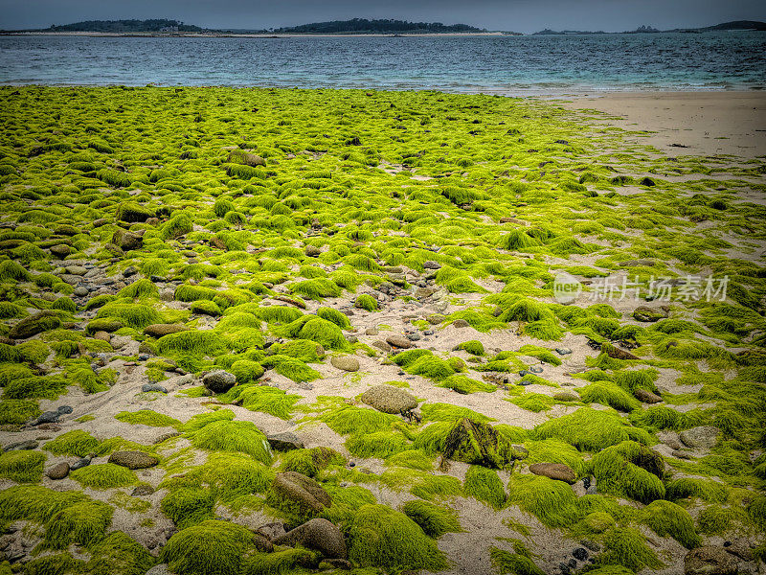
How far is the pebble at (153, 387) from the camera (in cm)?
456.6
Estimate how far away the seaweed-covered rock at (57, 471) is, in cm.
333.6
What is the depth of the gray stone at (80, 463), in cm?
346.1
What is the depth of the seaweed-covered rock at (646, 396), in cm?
447.3
